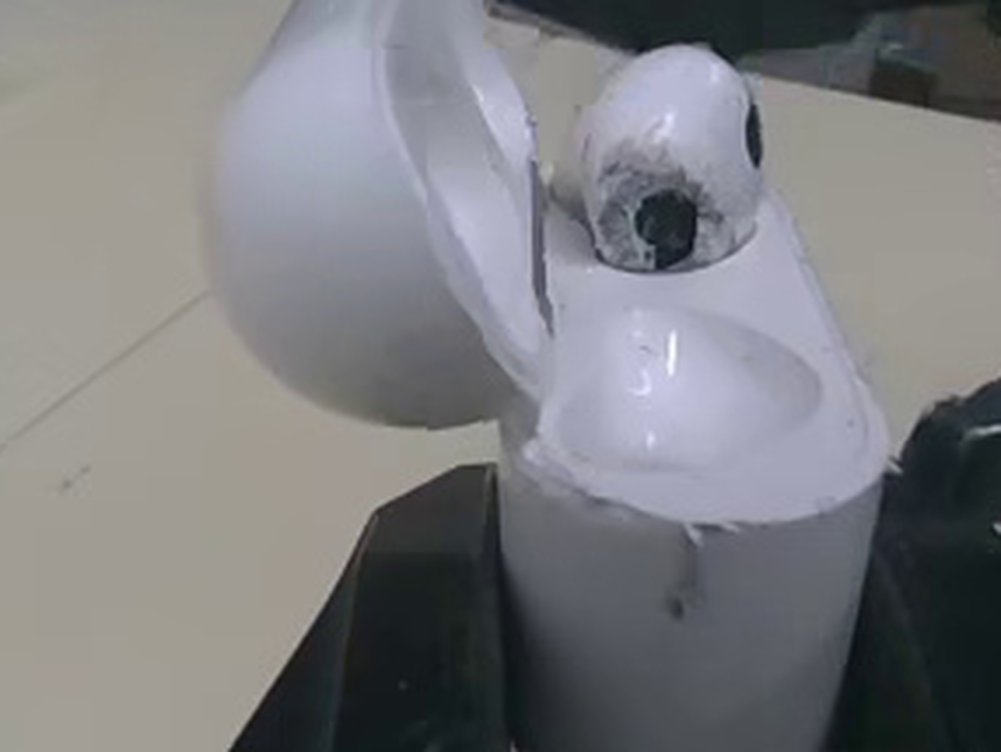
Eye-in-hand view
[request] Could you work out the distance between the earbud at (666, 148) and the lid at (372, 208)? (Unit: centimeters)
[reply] 1.8 centimeters
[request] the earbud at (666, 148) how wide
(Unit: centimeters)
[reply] 1.1 centimeters
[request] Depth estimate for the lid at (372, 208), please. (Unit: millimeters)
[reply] 69 millimeters
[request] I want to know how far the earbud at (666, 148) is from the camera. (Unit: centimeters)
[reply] 7.6 centimeters
